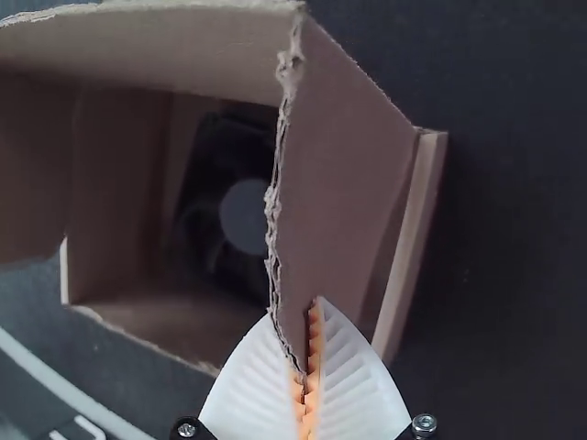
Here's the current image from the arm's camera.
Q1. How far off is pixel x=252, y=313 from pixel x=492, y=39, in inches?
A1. It comes to 8.1 inches.

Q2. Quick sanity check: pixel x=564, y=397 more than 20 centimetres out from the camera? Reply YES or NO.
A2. YES.

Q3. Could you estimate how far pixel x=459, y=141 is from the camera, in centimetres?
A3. It's about 25.2 centimetres away.

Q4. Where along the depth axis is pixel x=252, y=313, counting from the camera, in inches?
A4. The camera is 11.2 inches from pixel x=252, y=313.

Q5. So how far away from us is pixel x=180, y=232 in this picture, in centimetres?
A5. 29.4 centimetres or so.

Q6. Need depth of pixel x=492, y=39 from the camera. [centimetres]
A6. Close to 23.4 centimetres.

